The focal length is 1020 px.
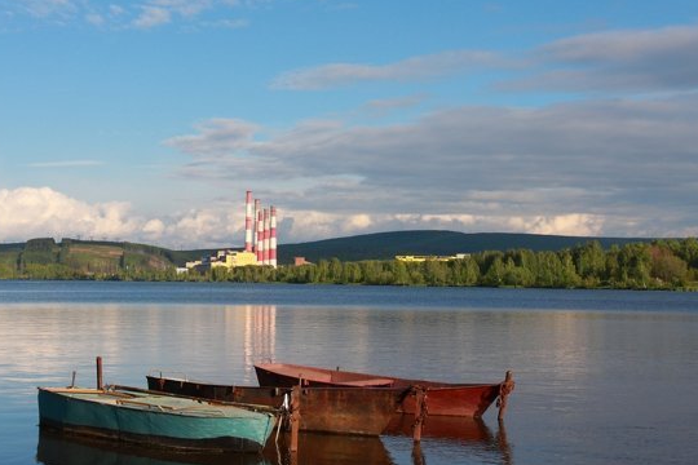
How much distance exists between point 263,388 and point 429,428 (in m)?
6.53

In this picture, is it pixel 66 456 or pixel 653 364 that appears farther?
pixel 653 364

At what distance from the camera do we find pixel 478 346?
238 ft

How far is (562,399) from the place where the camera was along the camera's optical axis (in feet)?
147

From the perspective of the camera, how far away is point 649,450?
33.2 metres

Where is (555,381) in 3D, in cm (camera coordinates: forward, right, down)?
(5166, 1022, 740)

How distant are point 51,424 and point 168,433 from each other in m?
5.54

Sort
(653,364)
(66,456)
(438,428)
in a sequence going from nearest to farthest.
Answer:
(66,456) < (438,428) < (653,364)

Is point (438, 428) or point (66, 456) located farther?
point (438, 428)

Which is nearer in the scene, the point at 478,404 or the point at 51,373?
the point at 478,404

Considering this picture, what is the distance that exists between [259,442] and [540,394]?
1917cm

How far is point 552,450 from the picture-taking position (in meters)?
33.1

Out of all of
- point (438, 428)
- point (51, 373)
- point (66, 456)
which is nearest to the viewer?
point (66, 456)

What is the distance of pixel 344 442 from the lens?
34.2 metres

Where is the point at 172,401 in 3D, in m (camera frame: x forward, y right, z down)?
(34.93, -6.05, 5.78)

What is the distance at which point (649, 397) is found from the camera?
1818 inches

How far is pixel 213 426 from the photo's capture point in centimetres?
3073

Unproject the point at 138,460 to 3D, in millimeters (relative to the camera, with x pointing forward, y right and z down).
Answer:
(30448, -6272, 6806)

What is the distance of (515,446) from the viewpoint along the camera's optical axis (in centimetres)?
3382

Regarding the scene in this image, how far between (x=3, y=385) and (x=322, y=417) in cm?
1839

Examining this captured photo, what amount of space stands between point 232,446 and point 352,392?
5609 mm

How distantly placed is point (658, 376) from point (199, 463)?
32279 mm

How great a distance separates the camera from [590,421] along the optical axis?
38575mm
